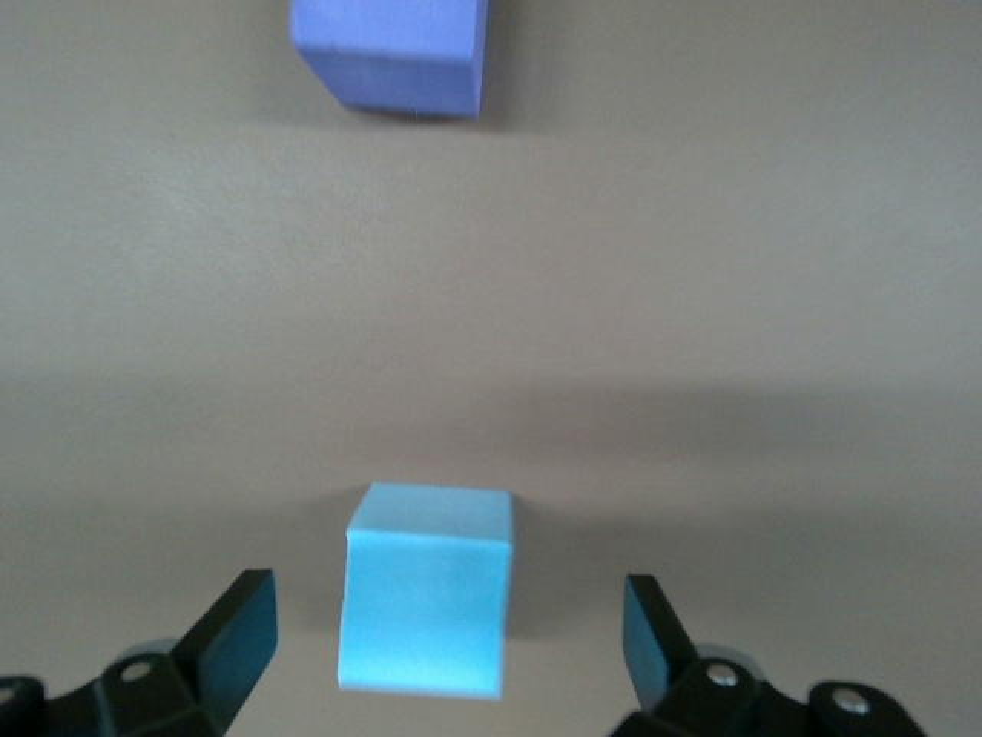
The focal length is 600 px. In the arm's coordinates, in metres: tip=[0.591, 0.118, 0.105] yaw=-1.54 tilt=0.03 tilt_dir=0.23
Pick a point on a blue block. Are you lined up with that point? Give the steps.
Blue block: at (427, 575)
Spot straight below the gripper: (466, 506)
Offset right in the picture ≈ -0.014 m
Offset up in the picture ≈ -0.018 m
Picture right, in the arm's axes = (cos(yaw), sin(yaw)) = (cos(-1.54), sin(-1.54)) = (0.031, -1.000)
Picture up, in the arm's axes = (-sin(yaw), cos(yaw)) = (1.000, 0.031)
Move = offset right · picture right + offset up · picture up = -0.014 · (0.031, -1.000) + (-0.018) · (1.000, 0.031) = (-0.018, 0.013) m
Target = tip + move = (0.591, 0.118) + (-0.018, 0.013) = (0.573, 0.131) m
Length of the move = √((-0.018)² + 0.013²) = 0.022 m
Lined up (within 0.02 m)? 0.022 ≥ 0.02, so no
